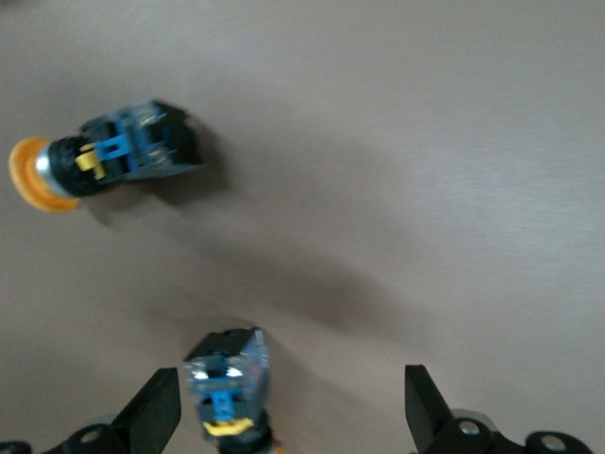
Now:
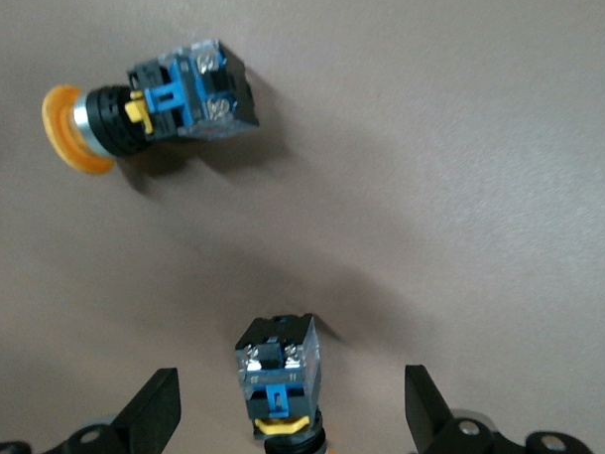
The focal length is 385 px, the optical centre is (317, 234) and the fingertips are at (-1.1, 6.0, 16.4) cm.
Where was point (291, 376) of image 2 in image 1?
[233, 383]
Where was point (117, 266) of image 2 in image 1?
[85, 289]
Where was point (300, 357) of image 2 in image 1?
[241, 366]
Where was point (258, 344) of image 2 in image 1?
[204, 356]
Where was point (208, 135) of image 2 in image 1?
[155, 176]
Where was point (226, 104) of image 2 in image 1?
[165, 152]
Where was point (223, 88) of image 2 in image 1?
[161, 139]
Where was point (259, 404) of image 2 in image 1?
[206, 409]
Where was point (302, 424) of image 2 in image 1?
[246, 426]
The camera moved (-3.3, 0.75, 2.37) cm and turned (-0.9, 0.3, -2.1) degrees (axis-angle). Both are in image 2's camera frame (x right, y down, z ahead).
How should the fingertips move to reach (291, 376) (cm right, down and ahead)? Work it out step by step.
In image 1: (233, 383)
Lens distortion: small
With the camera's turn undone = (233, 383) rotated by (0.9, -0.3, 2.1) degrees = (226, 373)
Parallax in x = 226 - 291 = -65 px
Pixels from centre = 226 - 317 = -91 px
Depth = (focal length * move right - pixels from centre * move ahead) / parallax = (385 * (-3.3) - (-91) * 2.37) / (-65) = (-1270.5 - (-215.67)) / (-65) = -1054.83 / (-65) = 16.2 cm
Right of the camera = (x - centre x) * depth / focal length = (291 - 317) * 16.2 / 385 = -1.1 cm
Down from the camera = (y - centre y) * depth / focal length = (376 - 234) * 16.2 / 385 = 6.0 cm
Offset = (right, down, depth) - fingertips = (-1.1, 6.0, 16.2) - (-1.1, 6.0, 16.4) = (0.0, 0.0, -0.2) cm
Between the fingers? yes
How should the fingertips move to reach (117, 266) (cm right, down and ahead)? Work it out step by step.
In image 1: (85, 289)
Lens distortion: small
With the camera's turn undone = (85, 289) rotated by (0.9, -0.3, 2.1) degrees = (81, 274)
Parallax in x = 81 - 117 = -36 px
Pixels from centre = 81 - 317 = -236 px
Depth = (focal length * move right - pixels from centre * move ahead) / parallax = (385 * (-3.3) - (-236) * 2.37) / (-36) = (-1270.5 - (-559.32)) / (-36) = -711.18 / (-36) = 19.8 cm
Right of the camera = (x - centre x) * depth / focal length = (117 - 317) * 19.8 / 385 = -10.3 cm
Down from the camera = (y - centre y) * depth / focal length = (266 - 234) * 19.8 / 385 = 1.6 cm
Offset = (right, down, depth) - fingertips = (-10.3, 1.6, 19.8) - (-1.1, 6.0, 16.4) = (-9.2, -4.4, 3.4) cm
Between the fingers? no
